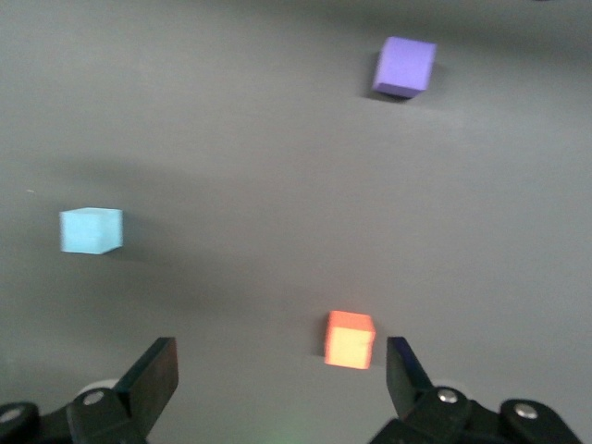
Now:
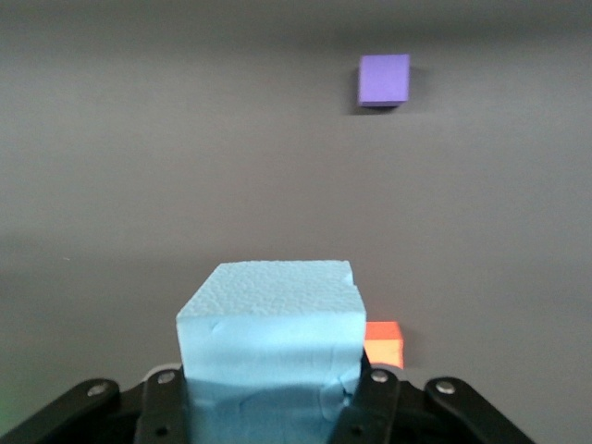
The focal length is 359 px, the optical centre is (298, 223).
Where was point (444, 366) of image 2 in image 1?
hidden
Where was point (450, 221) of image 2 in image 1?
[440, 223]
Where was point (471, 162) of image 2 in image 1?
[471, 168]
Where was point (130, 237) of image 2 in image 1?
[108, 180]
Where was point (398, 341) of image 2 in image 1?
[369, 333]
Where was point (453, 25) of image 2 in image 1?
[480, 29]
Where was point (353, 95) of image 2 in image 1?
[370, 78]
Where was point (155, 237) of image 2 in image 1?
[135, 185]
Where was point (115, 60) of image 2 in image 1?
out of view
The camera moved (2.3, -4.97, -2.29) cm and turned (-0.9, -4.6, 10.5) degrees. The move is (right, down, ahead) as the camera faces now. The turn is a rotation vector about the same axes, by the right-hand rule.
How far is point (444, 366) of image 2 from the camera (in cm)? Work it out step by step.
In image 1: hidden, so can't triangulate
Depth ≈ 60.7 cm
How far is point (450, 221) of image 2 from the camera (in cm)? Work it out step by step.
In image 1: (440, 223)
Lens distortion: small
Corrected for the turn = (440, 223) rotated by (0.9, 4.6, -10.5) degrees = (471, 188)
Shift in y = 188 − 221 = -33 px
Pixels from centre = 188 − 223 = -35 px
Depth = (focal length × move down − pixels from centre × move ahead) ÷ shift = (359 × (-4.97) − (-35) × (-2.29)) ÷ (-33) = (-1784.23 − 80.15) ÷ (-33) = -1864.38 ÷ (-33) = 56.5 cm
